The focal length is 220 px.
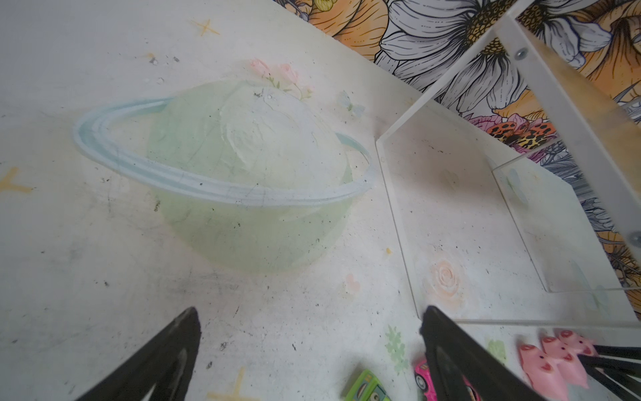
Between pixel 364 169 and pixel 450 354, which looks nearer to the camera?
pixel 450 354

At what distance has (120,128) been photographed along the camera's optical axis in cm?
17.4

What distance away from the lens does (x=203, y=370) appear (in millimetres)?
141

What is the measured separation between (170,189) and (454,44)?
466mm

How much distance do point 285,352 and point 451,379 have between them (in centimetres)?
11.8

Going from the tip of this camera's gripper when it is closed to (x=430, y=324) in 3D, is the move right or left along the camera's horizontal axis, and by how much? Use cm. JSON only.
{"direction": "right", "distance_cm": 4.9}

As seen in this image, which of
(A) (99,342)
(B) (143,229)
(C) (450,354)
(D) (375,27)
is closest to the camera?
(C) (450,354)

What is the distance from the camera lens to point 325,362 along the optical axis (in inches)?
6.82

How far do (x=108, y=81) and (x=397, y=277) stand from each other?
1.016ft

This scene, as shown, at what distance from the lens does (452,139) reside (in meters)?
0.41

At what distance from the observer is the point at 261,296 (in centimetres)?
17.2

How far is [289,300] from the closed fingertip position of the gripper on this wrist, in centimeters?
9.2

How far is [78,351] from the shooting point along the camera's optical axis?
12.2cm

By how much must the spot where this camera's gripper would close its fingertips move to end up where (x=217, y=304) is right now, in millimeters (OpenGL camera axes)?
(-66, -22, -63)

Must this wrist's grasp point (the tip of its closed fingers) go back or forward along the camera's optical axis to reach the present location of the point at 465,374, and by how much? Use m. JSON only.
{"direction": "back", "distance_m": 0.022}

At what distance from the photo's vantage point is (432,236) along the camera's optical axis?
283 millimetres

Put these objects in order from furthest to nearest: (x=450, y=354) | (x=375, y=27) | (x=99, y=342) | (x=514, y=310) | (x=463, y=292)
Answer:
(x=375, y=27), (x=514, y=310), (x=463, y=292), (x=99, y=342), (x=450, y=354)

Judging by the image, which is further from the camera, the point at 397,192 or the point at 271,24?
the point at 271,24

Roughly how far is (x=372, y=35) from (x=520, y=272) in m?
0.42

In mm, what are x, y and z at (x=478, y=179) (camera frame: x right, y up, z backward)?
(292, 23, -394)

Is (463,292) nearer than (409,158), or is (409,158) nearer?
(463,292)

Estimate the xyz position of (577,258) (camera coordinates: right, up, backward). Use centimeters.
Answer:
(52.1, -12.1, -44.2)

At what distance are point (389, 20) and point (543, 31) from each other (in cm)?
23.8

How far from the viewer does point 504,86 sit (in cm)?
42.9

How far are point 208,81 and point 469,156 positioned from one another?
1.433 feet

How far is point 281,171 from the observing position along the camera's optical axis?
22.4cm

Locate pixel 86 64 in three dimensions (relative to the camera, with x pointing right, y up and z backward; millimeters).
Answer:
(-183, 97, -181)
